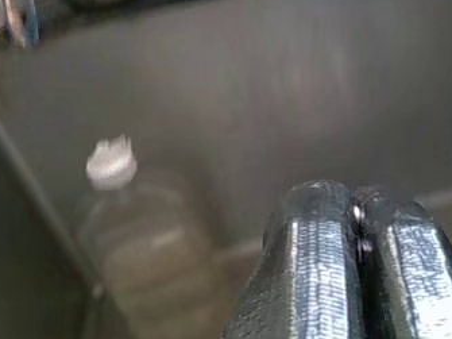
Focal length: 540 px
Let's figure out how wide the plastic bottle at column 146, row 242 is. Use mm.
~72 millimetres

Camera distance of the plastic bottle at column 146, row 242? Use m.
~0.349 metres

